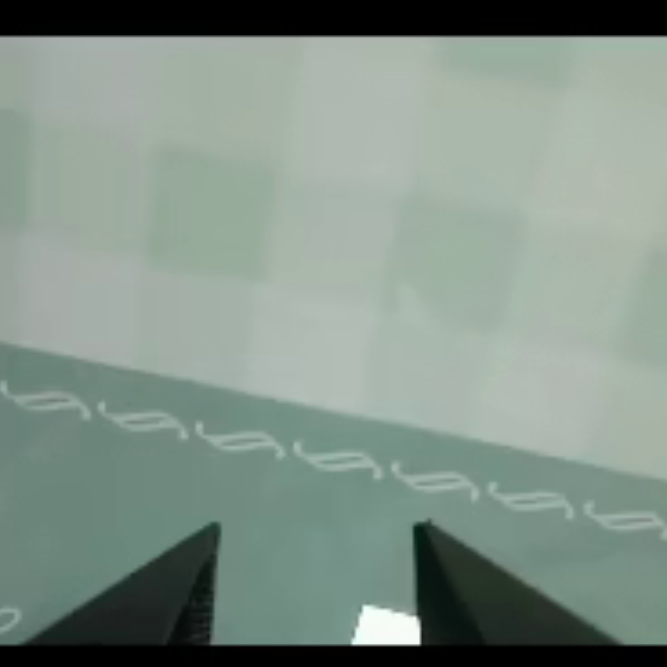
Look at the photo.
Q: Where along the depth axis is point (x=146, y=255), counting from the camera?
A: 11.4 inches
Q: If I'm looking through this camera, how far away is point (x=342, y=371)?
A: 11.7 inches
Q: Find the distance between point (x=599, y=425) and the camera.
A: 11.9 inches
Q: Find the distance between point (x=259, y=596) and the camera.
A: 12.9 inches
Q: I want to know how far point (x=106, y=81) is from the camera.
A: 10.7 inches
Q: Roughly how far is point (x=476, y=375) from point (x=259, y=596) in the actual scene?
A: 4.9 inches
